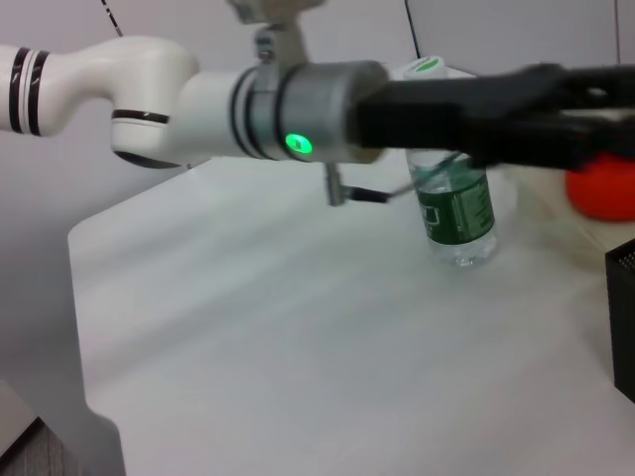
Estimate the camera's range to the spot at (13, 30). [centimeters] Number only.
73.7
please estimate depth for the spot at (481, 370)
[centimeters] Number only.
42.8
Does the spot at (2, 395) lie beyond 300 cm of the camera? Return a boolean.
False
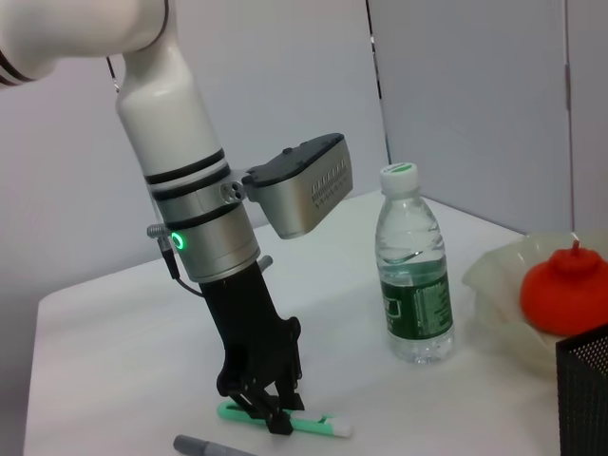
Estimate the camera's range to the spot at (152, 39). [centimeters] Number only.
36.4
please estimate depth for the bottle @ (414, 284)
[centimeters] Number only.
48.2
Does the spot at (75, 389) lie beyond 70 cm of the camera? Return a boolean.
False
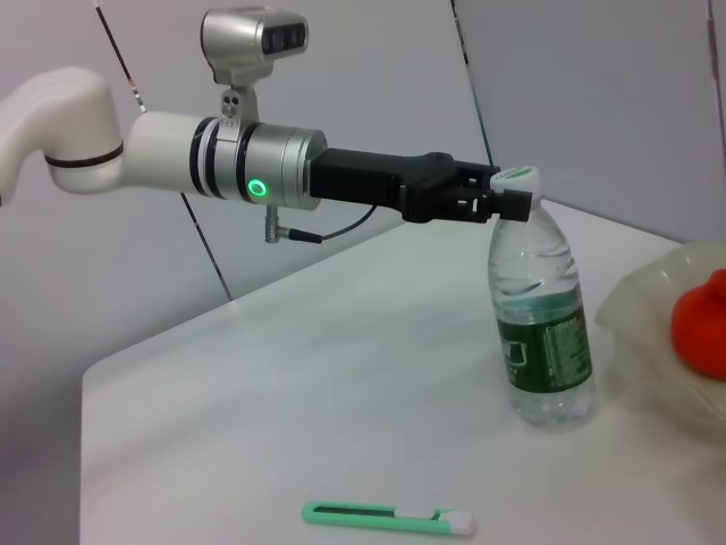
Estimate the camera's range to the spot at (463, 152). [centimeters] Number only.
94.6
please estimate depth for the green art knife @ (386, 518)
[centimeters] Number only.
45.3
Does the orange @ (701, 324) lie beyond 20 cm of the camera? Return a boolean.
True
